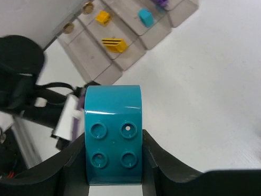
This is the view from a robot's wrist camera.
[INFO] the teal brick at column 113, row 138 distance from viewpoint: 11.4 centimeters
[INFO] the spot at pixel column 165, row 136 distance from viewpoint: 42.5 centimeters
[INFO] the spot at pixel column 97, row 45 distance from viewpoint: 58.5 centimeters
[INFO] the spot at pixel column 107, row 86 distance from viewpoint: 12.8 centimeters
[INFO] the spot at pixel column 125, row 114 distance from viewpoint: 11.4 centimeters
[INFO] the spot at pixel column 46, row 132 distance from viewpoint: 55.5 centimeters
